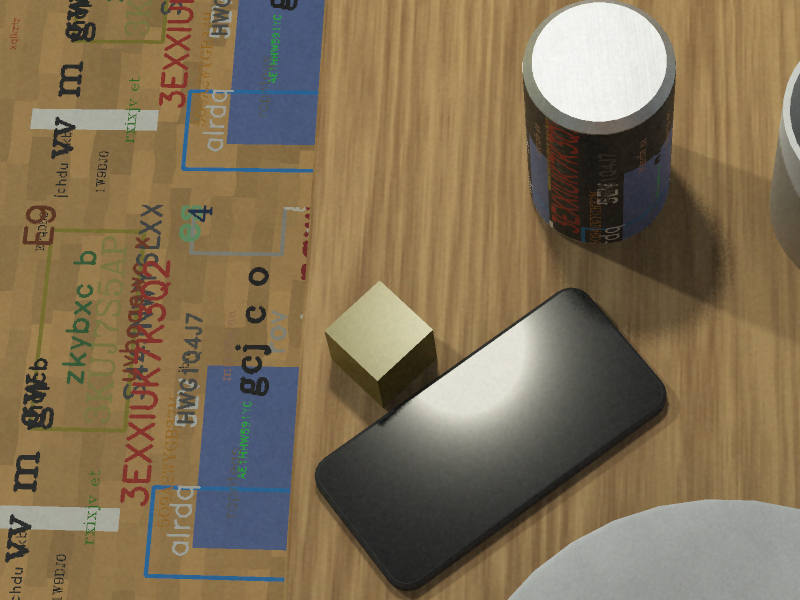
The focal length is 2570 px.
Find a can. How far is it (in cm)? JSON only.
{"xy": [599, 119], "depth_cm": 109.2}
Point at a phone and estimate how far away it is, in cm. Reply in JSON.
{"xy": [489, 438], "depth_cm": 116.0}
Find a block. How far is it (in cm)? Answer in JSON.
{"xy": [381, 344], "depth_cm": 115.3}
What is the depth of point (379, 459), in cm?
116.0
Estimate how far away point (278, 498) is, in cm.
183.7
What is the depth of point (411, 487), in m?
1.153
